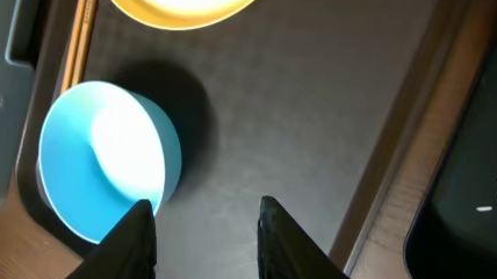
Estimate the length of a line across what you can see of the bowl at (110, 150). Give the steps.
True span: about 11.6 cm
Opposite edges: (43, 185), (171, 122)
Apparent span = sqrt((171 - 43)^2 + (185 - 122)^2) = 143 px
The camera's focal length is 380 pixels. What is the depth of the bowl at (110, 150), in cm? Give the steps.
Distance = focal length * true span / apparent span = 380 * 11.6 / 143 = 30.8 cm
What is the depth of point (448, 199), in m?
0.218
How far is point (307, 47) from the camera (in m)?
0.252
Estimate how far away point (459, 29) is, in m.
0.213
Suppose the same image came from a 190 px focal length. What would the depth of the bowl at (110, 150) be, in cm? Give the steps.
Distance = focal length * true span / apparent span = 190 * 11.6 / 143 = 15.4 cm
